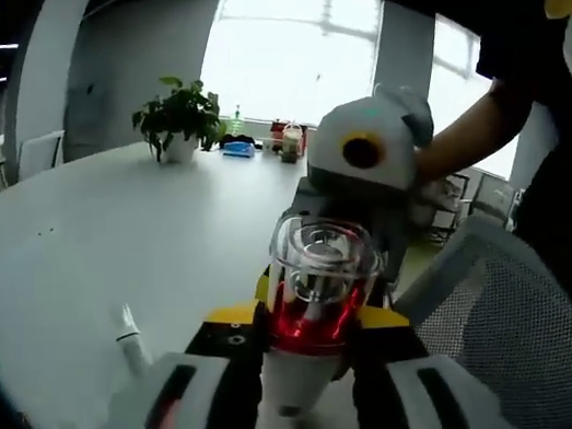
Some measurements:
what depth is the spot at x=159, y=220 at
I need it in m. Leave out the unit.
0.403

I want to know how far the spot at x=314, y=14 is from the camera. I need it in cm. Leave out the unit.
174.4

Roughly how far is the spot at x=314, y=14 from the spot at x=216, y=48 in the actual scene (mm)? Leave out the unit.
1122

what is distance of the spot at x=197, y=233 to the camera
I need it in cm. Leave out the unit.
38.7

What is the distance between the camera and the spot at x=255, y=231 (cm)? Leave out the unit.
42.7

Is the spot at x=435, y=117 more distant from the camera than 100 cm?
yes

